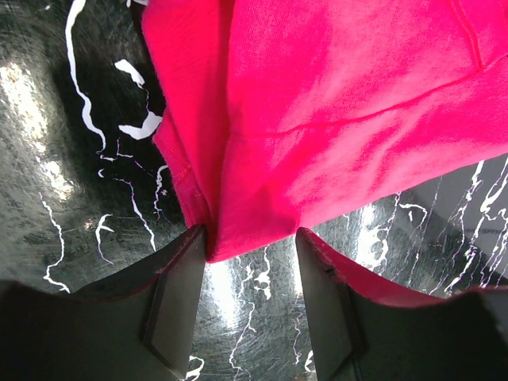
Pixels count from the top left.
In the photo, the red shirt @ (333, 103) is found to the right of the gripper.
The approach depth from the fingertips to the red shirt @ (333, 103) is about 3.4 cm.
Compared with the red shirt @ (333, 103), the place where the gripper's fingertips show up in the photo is lower.
